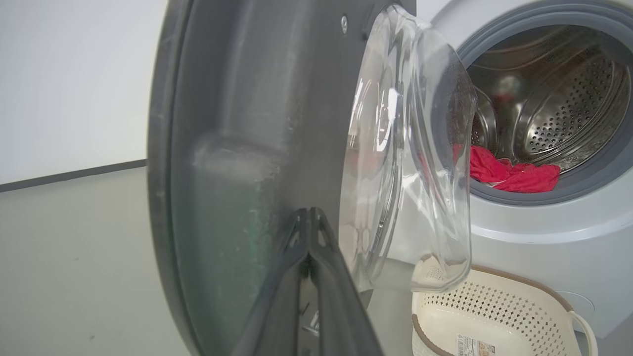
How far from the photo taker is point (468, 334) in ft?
1.775

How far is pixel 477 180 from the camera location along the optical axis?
48.0cm

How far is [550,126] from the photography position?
24.88 inches

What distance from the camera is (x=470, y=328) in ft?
1.808

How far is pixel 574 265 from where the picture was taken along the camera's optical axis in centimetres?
43.7

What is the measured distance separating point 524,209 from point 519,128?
1.142 feet

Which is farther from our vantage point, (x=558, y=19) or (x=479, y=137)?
(x=479, y=137)

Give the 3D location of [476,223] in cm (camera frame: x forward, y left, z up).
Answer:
(50.8, -33.8, -7.2)

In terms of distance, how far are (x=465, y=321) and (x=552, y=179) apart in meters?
0.369

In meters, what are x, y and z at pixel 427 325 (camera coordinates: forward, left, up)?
(0.567, -0.261, -0.323)

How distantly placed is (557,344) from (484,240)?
230 mm

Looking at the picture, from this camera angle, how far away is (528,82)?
61.3 cm

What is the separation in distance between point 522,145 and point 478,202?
36.6cm

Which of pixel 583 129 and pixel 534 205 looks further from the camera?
pixel 583 129

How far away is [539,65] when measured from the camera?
22.97 inches

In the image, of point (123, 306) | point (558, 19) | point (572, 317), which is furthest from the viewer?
point (123, 306)

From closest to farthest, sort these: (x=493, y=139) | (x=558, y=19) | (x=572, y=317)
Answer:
(x=558, y=19)
(x=572, y=317)
(x=493, y=139)

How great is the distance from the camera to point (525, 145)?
679mm

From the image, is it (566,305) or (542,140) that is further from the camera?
(542,140)

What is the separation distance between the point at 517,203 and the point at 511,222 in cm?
4.8

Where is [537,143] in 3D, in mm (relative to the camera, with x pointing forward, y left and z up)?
(664, -623, 133)

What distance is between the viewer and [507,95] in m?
0.651

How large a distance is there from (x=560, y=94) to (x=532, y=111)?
6.8 centimetres
